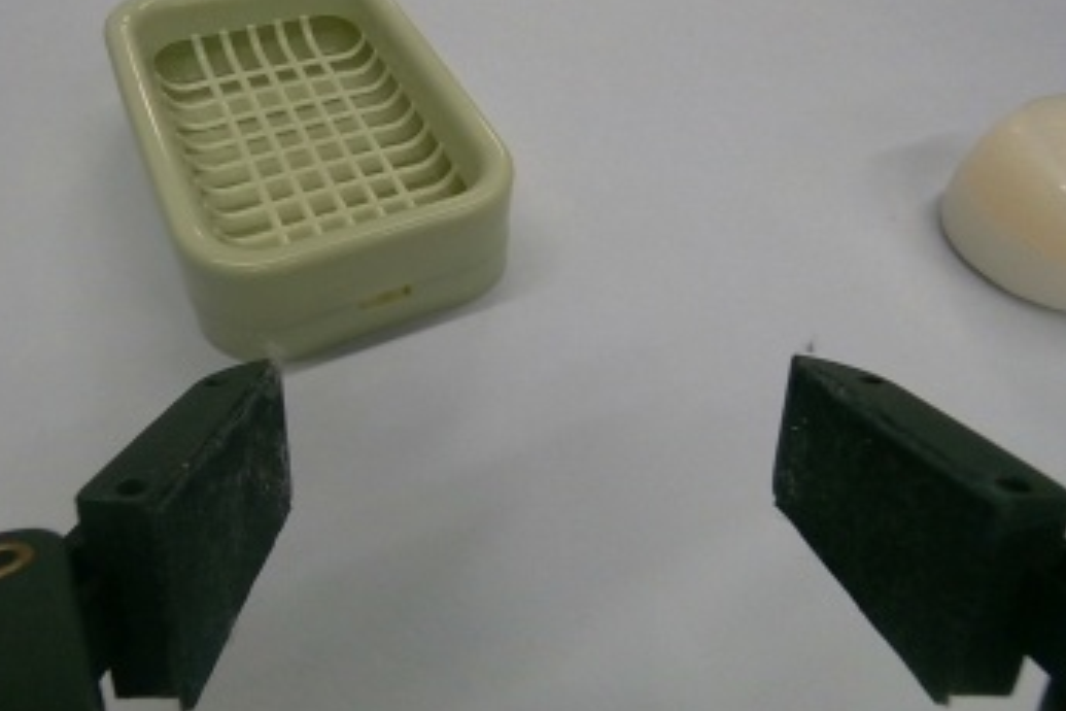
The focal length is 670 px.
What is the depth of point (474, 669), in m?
0.133
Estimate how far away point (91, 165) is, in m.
0.203
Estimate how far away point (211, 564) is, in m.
0.075
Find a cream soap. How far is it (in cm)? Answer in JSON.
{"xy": [1042, 205], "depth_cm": 18.2}
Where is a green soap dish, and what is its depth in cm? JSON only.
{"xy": [313, 153], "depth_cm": 19.0}
